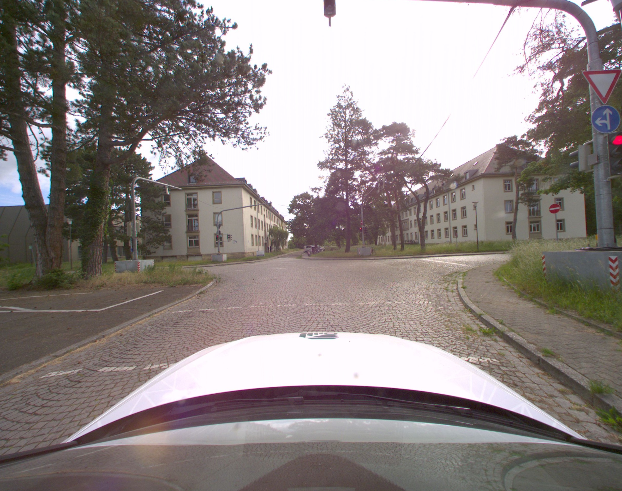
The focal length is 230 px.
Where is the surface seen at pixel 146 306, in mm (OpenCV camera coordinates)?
(-4826, 1778, 6656)

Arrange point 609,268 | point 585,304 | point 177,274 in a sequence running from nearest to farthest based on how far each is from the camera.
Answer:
point 585,304
point 609,268
point 177,274

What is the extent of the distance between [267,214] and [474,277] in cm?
5348

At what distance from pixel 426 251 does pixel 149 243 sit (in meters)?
35.4

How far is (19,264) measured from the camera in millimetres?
34024

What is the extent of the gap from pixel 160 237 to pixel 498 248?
42.9 m

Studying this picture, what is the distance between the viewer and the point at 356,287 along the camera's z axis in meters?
8.26

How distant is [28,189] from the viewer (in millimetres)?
9950

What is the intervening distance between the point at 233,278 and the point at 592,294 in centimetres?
1278

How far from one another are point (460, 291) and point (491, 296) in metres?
0.87

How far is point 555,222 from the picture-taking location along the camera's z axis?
126ft

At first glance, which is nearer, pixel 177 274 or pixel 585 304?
pixel 585 304

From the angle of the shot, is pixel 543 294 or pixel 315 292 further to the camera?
pixel 315 292

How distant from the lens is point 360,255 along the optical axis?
87.1 ft

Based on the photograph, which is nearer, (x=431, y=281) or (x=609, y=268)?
(x=609, y=268)

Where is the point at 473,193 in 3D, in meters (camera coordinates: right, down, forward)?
(28.03, -8.96, 41.34)

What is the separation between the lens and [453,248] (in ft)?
85.1

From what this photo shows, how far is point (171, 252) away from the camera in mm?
37934

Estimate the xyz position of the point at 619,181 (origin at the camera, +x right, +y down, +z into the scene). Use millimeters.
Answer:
(18854, -3849, 14432)

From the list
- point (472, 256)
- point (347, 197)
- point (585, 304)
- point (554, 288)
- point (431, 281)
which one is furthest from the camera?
point (347, 197)

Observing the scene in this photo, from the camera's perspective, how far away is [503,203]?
126 feet

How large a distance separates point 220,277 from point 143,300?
556 cm

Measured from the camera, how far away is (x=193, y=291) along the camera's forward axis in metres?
8.72
